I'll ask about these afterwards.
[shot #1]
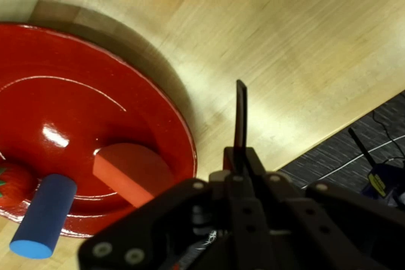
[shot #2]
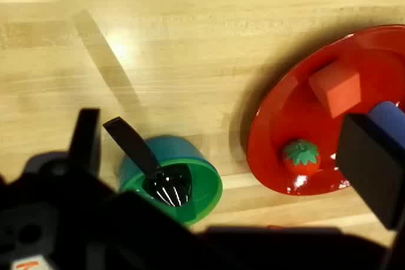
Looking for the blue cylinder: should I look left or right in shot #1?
left
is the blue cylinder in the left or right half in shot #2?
right
